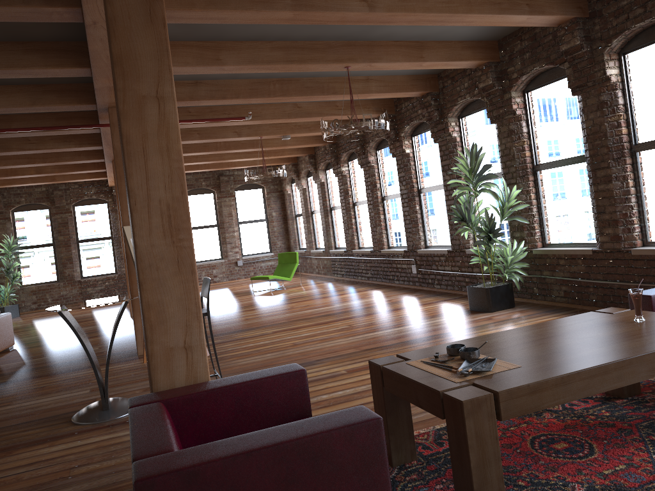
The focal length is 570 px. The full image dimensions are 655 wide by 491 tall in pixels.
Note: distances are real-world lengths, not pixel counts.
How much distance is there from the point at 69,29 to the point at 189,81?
220cm

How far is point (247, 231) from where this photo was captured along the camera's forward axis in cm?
1703

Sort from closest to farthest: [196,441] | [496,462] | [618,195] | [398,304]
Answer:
[496,462] < [196,441] < [618,195] < [398,304]

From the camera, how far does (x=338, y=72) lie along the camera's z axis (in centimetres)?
785

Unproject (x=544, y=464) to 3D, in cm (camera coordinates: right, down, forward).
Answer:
(106, 119, 275)

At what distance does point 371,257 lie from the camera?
11.7m

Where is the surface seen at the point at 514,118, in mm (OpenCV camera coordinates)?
(2391, -1288, 7241)

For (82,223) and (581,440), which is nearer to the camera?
(581,440)

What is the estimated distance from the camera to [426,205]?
9.76 meters

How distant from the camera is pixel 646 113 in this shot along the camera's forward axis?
5658 mm

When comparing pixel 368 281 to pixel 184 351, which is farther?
pixel 368 281

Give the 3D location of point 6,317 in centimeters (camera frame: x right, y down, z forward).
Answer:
(-493, 150, 869)

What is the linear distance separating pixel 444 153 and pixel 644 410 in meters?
5.92

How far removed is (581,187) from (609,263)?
3.15 feet

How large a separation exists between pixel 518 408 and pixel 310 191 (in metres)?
13.3

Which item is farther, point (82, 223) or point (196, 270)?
point (82, 223)

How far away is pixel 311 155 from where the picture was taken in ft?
46.3

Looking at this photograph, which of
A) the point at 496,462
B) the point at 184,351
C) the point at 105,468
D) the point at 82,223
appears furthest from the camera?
the point at 82,223

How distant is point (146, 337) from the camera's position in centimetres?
283

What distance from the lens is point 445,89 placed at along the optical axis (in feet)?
27.8

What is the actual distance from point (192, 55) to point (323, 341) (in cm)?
343

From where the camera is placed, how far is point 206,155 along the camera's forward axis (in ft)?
43.3

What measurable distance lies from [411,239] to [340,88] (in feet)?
10.7
